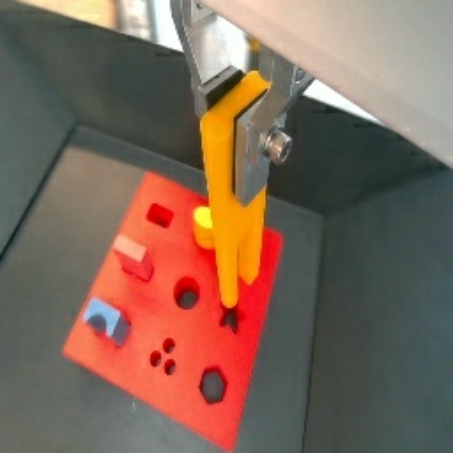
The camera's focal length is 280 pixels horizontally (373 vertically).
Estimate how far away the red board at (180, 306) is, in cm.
36.6
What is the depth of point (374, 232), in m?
0.419
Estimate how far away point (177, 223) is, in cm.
41.7
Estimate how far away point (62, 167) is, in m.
0.494
